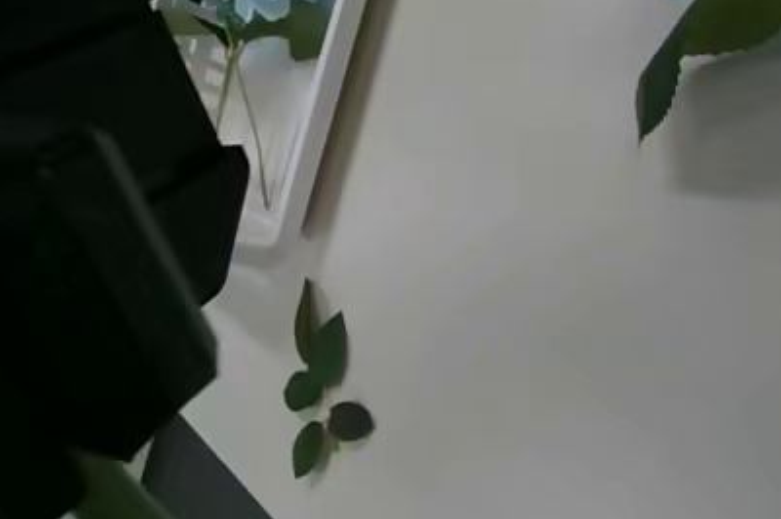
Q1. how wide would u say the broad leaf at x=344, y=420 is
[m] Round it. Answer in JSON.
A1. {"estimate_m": 0.03}

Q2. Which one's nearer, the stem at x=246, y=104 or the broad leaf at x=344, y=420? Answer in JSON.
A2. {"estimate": "broad leaf"}

